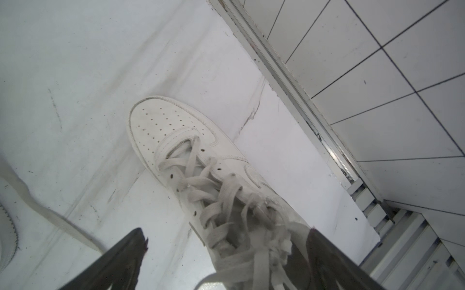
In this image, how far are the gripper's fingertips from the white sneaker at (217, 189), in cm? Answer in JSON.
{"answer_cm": 4.6}
